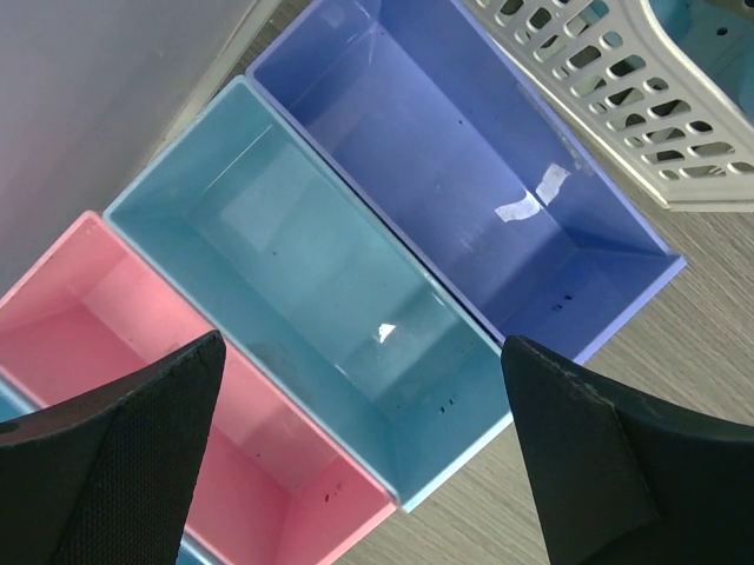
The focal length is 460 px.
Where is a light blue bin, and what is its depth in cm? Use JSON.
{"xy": [239, 214], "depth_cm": 24.1}
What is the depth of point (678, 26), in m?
0.218
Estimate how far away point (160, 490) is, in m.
0.102
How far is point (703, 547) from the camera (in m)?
0.067
